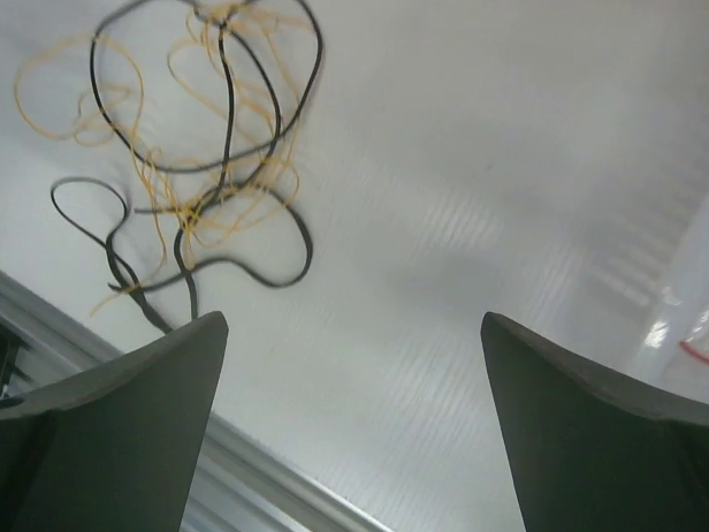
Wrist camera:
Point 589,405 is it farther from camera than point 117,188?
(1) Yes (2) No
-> 2
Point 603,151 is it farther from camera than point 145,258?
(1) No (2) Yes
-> 1
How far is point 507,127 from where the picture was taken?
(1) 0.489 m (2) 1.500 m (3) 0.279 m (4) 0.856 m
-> 3
